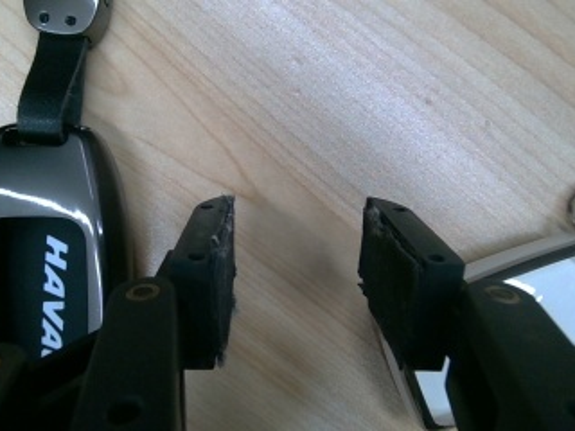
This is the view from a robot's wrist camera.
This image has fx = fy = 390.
### Measure point (160, 121) to the key fob @ (40, 243), straight line.
[a] 0.02 m
[b] 0.01 m
[c] 0.09 m
[d] 0.05 m
[d]

### Measure point (487, 36) to point (236, 227), straight line.
[a] 0.10 m
[b] 0.29 m
[c] 0.17 m
[d] 0.05 m
[a]

### Measure point (184, 96) to point (408, 78), straight line.
[a] 0.07 m
[b] 0.04 m
[a]

### distance from camera to the key fob @ (40, 243)?
[a] 0.06 m
[b] 0.10 m
[c] 0.16 m
[b]

### More than 0.2 m between the camera and point (160, 121)?
[a] No
[b] Yes
[a]

### How far is point (408, 78) from where the picture was taken?
[a] 0.12 m
[b] 0.07 m
[a]

### What distance separates point (487, 36) from the camera?
[a] 0.03 m
[b] 0.07 m
[c] 0.12 m
[d] 0.05 m
[c]

### What's the depth of point (439, 151) in this frame?
[a] 0.08 m
[b] 0.12 m
[b]

